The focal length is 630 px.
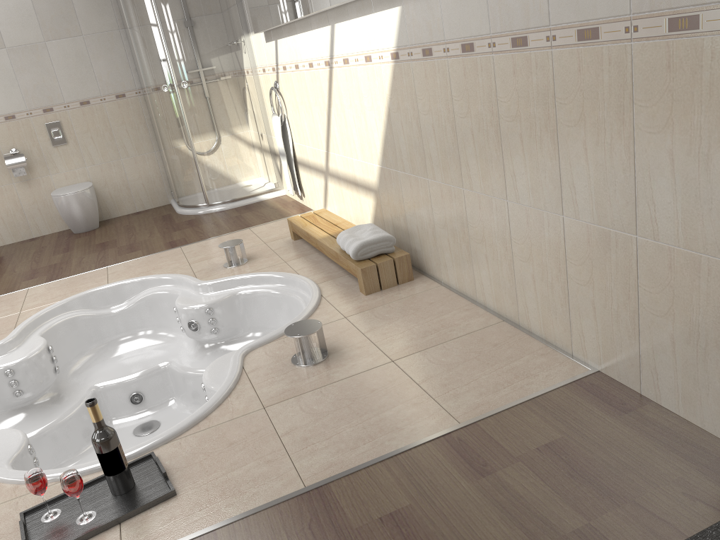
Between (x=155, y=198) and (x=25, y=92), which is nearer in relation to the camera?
(x=25, y=92)

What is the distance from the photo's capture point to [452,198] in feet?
8.62

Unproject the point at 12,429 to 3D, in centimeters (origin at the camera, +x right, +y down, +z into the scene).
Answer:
(-137, 63, 246)

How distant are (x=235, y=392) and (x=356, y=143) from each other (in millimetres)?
1695

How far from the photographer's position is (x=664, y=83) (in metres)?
1.48

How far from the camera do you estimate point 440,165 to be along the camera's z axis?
264cm

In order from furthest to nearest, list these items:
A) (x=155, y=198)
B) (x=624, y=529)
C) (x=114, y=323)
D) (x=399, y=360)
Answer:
1. (x=155, y=198)
2. (x=114, y=323)
3. (x=399, y=360)
4. (x=624, y=529)

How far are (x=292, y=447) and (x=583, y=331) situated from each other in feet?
3.31

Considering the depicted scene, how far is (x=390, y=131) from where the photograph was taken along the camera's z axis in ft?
9.89

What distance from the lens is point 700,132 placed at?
1427mm

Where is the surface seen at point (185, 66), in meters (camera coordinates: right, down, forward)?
(-1.37, -1.59, 4.91)

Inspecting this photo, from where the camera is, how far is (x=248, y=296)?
3485 millimetres

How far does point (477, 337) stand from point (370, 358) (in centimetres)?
41

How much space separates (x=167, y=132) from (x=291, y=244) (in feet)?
6.29

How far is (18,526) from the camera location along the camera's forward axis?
5.94ft

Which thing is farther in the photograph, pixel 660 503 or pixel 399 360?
pixel 399 360

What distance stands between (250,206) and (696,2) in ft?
13.9

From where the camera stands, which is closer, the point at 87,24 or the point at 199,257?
the point at 199,257

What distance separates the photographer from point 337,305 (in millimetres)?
2923

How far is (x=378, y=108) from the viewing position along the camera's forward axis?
3063mm

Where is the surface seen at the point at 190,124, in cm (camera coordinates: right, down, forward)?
(-137, -118, 506)

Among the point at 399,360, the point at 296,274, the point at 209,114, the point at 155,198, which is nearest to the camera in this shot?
the point at 399,360

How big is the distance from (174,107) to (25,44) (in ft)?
4.63
